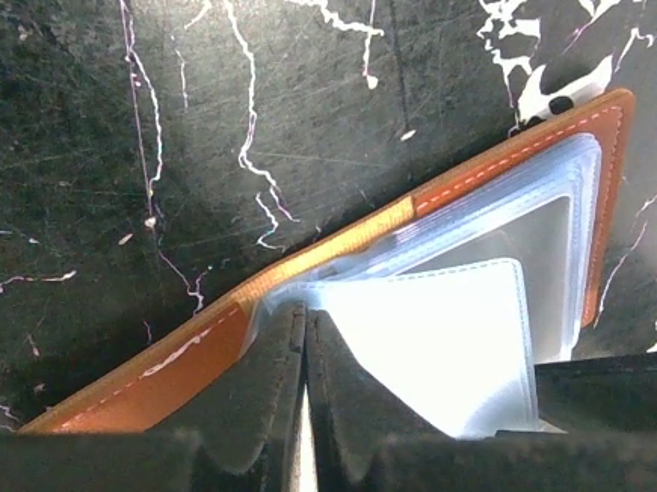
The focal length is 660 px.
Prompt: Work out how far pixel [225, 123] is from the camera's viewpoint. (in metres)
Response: It's about 0.111 m away.

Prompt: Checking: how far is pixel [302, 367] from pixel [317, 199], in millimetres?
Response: Just about 35 mm.

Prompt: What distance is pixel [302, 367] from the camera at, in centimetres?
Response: The camera is 11.8 cm from pixel [302, 367].

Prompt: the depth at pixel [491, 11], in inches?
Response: I'd estimate 4.9 in.

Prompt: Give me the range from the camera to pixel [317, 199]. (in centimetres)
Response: 13.4 cm, roughly.

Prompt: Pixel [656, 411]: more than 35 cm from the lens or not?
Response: Nope.

